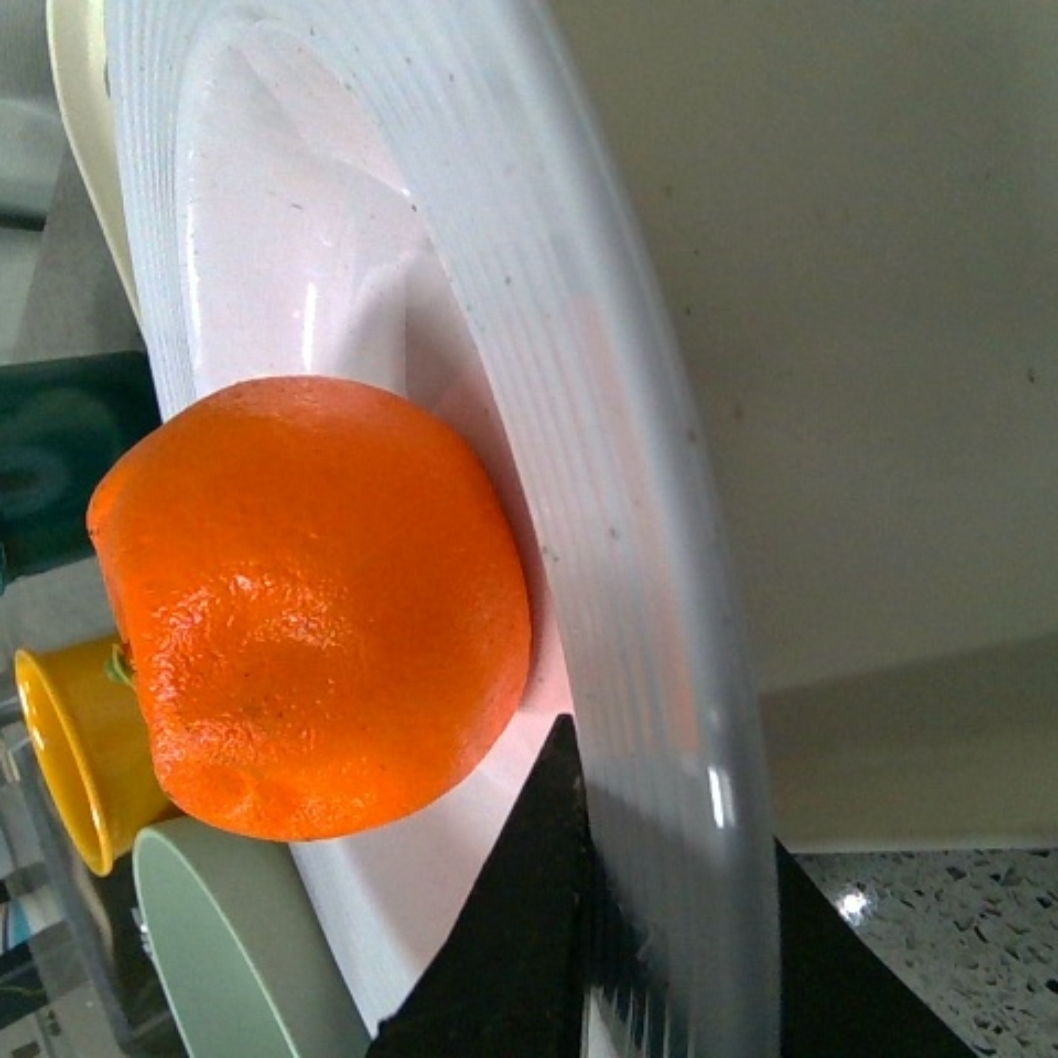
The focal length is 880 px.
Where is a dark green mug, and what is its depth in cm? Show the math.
Location: (23, 439)
Edges: (27, 365), (71, 560)
Apparent span = sqrt((71 - 27)^2 + (560 - 365)^2) = 200 px
Physical span ≈ 6.6 cm
Distance = focal length * physical span / apparent span = 880 * 6.6 / 200 = 29.0 cm
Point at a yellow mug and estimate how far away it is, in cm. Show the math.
Location: (87, 726)
Edges: (61, 650), (128, 848)
Apparent span = sqrt((128 - 61)^2 + (848 - 650)^2) = 209 px
Physical span ≈ 6.9 cm
Distance = focal length * physical span / apparent span = 880 * 6.9 / 209 = 29.1 cm
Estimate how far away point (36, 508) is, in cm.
27.1
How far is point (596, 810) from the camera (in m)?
0.079
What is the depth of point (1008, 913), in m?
0.122
